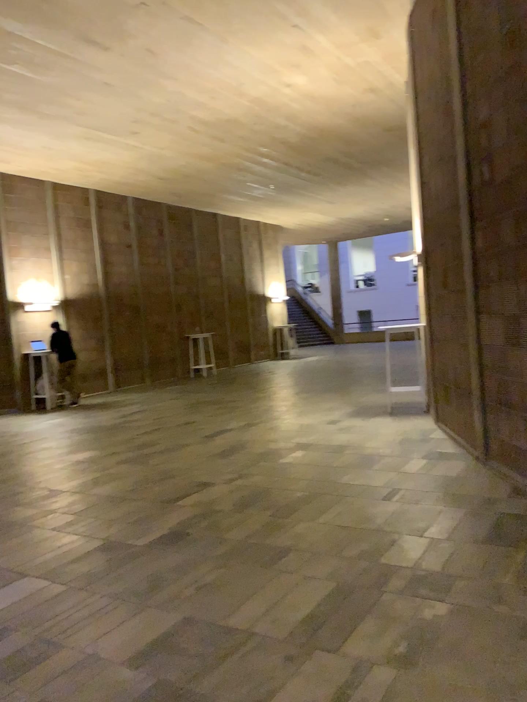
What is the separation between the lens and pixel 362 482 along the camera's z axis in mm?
4816

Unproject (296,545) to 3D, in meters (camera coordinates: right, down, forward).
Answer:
(0.21, 1.26, 3.63)

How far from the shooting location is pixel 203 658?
2.51 m

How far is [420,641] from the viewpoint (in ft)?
8.18

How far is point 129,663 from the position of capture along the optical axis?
2516 mm

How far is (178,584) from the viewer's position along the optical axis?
3244 millimetres

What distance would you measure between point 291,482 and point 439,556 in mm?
1841

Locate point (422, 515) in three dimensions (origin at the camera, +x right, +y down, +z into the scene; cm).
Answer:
(109, 117, 397)

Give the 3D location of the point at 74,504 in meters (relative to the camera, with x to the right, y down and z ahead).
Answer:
(-1.55, 1.33, 4.81)

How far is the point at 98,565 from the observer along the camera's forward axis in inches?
141

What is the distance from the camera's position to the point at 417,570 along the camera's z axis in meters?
3.15

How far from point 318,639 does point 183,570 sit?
3.60 feet

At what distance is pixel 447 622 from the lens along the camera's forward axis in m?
2.62

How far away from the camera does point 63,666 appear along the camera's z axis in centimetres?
253
